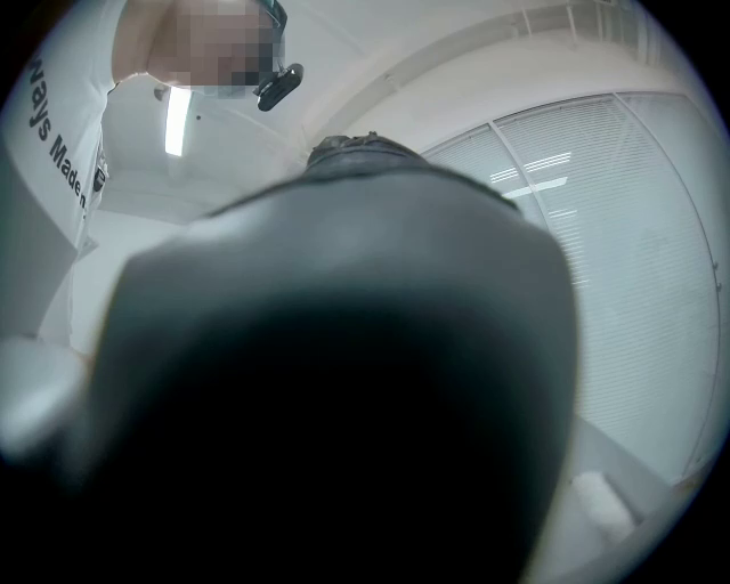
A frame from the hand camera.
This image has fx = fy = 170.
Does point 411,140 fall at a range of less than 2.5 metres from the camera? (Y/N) Y
